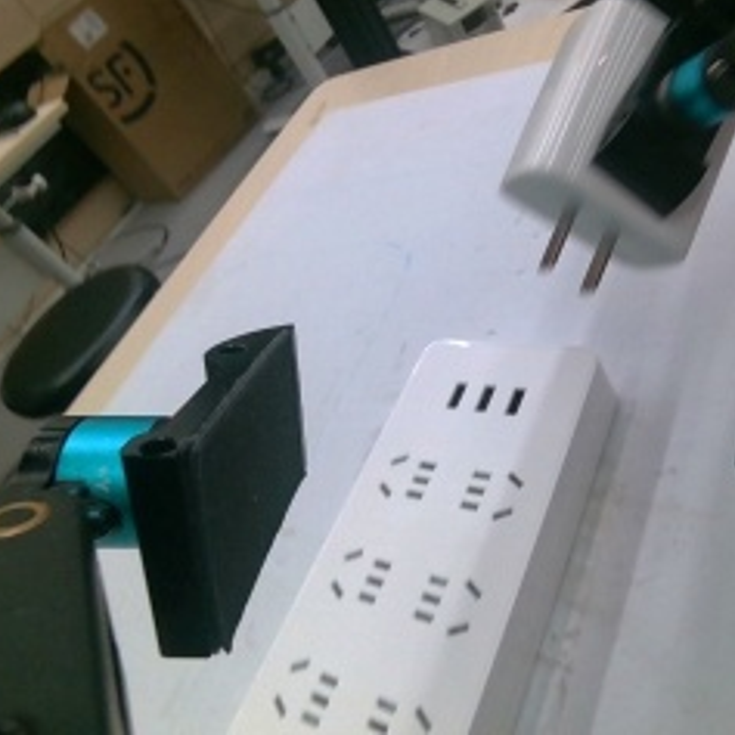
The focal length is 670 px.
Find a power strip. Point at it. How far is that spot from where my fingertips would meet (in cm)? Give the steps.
Where the fingertips would meet: at (523, 401), depth ≈ 11.2 cm
Power strip: at (404, 649), depth ≈ 21.9 cm
Ahead = object depth - fingertip depth = 21.9 - 11.2 = 10.7 cm
Right of the fingertips ≈ -2.8 cm
Down from the fingertips ≈ 8.8 cm
Total distance = √(ahead² + right² + down²) = √(10.7² + (-2.8)² + 8.8²) = 14.1 cm
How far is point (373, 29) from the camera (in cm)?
274.1
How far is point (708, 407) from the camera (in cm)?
26.9
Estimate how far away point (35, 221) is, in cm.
291.0
